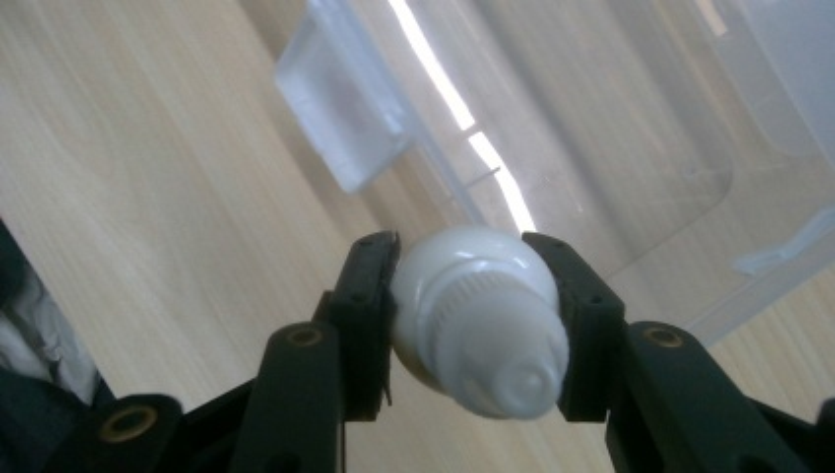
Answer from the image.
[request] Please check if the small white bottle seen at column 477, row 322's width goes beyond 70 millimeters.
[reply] nope
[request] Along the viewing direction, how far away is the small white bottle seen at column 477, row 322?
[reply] 6.7 centimeters
